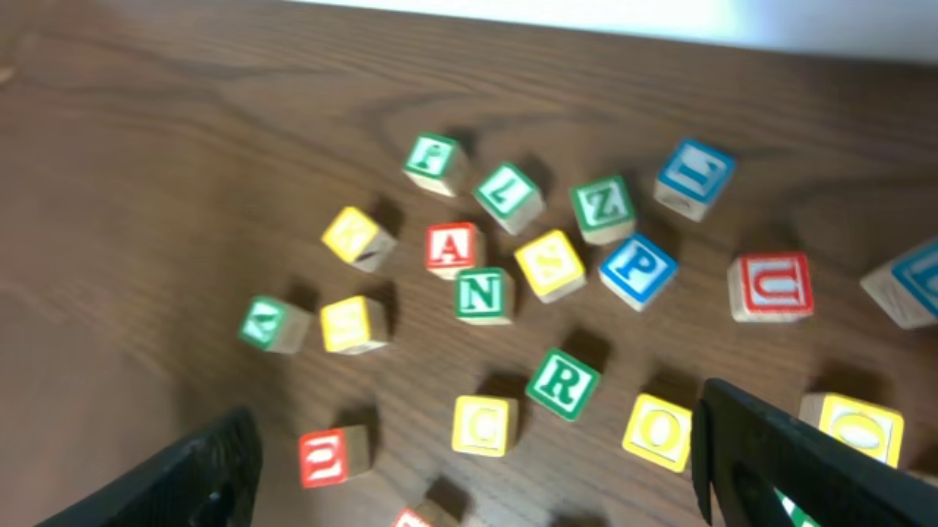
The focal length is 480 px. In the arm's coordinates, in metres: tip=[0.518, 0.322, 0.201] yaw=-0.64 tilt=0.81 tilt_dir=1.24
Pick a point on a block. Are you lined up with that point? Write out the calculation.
Block: at (698, 169)
Going straight down, the gripper lands at: (568, 429)
Error right in the picture ≈ 0.083 m
Error up in the picture ≈ 0.137 m
Picture right, in the arm's axes = (cos(yaw), sin(yaw)) = (cos(-0.64), sin(-0.64)) = (0.802, -0.597)
Picture up, in the arm's axes = (-sin(yaw), cos(yaw)) = (0.597, 0.802)
Move = error right · picture right + error up · picture up = 0.083 · (0.802, -0.597) + 0.137 · (0.597, 0.802) = (0.148, 0.060) m
Target = tip + move = (0.518, 0.322) + (0.148, 0.060) = (0.666, 0.382) m
Distance to move = √(0.148² + 0.060²) = 0.160 m
Lined up (within 0.02 m)? 0.160 ≥ 0.02, so no
